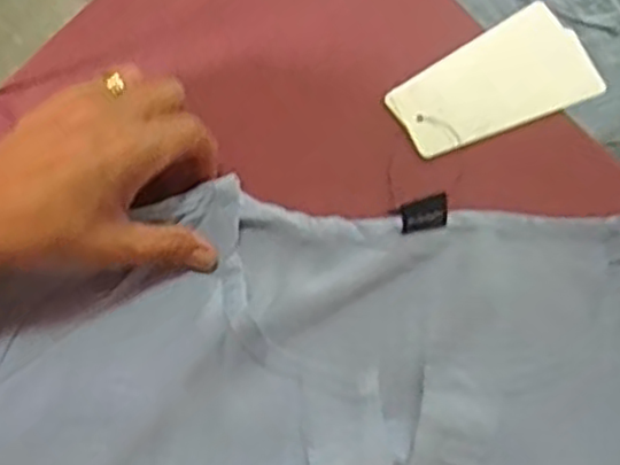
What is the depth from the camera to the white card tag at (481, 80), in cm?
43.9
